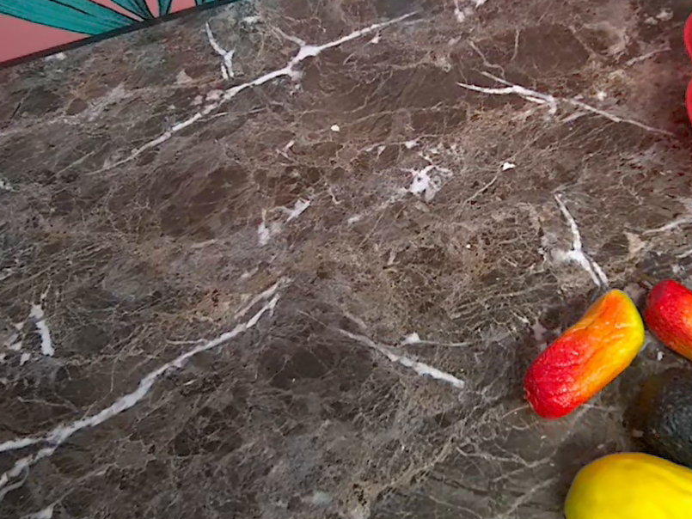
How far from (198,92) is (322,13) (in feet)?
0.423

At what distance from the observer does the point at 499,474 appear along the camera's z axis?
1.053 feet

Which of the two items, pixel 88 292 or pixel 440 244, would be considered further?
pixel 88 292

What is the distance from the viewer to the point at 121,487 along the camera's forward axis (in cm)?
35.6

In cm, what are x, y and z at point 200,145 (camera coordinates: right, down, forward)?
(-10.8, -8.4, 46.9)

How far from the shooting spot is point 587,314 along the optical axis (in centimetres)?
32.5

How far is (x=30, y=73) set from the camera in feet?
1.753

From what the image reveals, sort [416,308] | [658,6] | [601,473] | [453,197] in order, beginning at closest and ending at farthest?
[601,473] < [416,308] < [453,197] < [658,6]

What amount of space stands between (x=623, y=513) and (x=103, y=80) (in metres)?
0.489

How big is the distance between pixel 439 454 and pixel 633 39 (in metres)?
0.361

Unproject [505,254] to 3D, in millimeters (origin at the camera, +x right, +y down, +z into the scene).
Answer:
(110, -4, 381)

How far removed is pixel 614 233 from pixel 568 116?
0.337ft

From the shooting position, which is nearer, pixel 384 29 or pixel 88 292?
pixel 88 292

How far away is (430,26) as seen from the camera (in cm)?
49.5

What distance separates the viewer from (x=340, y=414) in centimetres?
35.2

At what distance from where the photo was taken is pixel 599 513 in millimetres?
267

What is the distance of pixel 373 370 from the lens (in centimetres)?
36.0

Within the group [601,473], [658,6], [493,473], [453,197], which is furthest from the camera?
[658,6]

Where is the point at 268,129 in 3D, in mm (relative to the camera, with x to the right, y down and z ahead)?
(-57, -97, 466)

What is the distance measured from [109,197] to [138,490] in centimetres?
20.3

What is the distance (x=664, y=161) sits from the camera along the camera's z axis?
39.4 centimetres

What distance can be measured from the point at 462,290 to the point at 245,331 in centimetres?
14.1

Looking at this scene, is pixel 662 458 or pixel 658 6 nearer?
pixel 662 458
